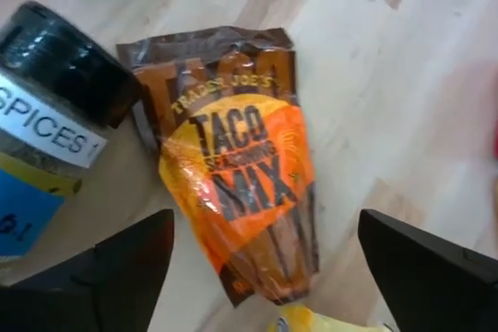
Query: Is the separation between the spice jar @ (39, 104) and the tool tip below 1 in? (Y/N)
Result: N
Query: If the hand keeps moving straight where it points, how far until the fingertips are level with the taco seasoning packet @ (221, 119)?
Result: approximately 0.033 m
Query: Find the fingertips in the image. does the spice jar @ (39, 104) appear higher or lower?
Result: higher
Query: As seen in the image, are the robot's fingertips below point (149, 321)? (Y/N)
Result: N
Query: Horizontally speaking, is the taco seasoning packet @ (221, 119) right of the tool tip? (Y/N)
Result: N
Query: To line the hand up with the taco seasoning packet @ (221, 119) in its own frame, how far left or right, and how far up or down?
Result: left 0.019 m / up 0.031 m
